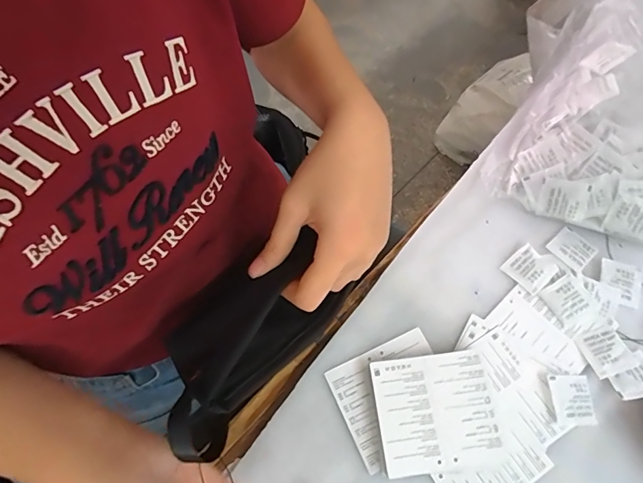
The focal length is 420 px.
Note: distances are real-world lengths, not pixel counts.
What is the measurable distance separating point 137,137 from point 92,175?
32 mm

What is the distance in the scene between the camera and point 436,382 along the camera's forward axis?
0.368m

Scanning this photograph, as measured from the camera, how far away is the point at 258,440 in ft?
1.202

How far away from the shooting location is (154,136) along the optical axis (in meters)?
0.246

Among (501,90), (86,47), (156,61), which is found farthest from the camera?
(501,90)

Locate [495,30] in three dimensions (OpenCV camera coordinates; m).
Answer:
(0.704, -0.855, 1.712)

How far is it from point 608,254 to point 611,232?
23mm

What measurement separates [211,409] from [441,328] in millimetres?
238

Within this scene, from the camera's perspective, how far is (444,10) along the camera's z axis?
5.794 ft

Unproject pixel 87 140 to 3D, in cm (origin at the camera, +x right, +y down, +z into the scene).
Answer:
(-12.4, -5.3, 22.3)

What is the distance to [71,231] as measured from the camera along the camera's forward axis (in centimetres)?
23.2

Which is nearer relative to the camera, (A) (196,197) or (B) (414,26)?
(A) (196,197)

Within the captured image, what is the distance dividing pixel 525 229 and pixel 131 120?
0.388m

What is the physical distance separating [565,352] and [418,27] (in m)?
1.627

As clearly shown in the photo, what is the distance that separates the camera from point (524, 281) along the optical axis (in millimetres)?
417

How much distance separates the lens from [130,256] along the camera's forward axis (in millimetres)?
269

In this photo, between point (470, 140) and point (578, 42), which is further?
point (470, 140)

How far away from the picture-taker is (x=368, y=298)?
419 millimetres

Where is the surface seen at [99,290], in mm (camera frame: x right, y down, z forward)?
(-138, 31, 263)

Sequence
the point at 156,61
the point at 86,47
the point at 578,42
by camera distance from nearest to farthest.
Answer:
1. the point at 86,47
2. the point at 156,61
3. the point at 578,42

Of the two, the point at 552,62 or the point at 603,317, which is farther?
the point at 552,62

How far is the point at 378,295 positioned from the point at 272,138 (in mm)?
221

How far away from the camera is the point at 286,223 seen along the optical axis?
277mm
